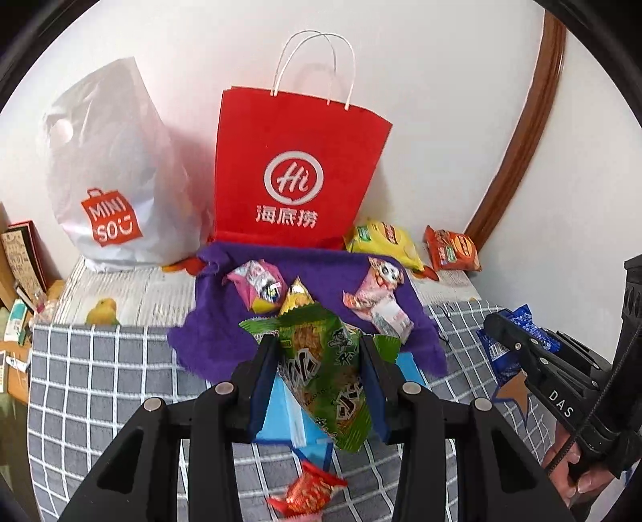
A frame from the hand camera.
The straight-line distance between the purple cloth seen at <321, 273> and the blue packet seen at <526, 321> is 0.327m.
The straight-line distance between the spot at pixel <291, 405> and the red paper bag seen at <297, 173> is 0.296m.
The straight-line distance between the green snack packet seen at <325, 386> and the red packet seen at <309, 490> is 0.176m.
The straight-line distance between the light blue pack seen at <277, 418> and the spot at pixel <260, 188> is 0.304m.
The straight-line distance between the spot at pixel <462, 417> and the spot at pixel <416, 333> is 0.323m.
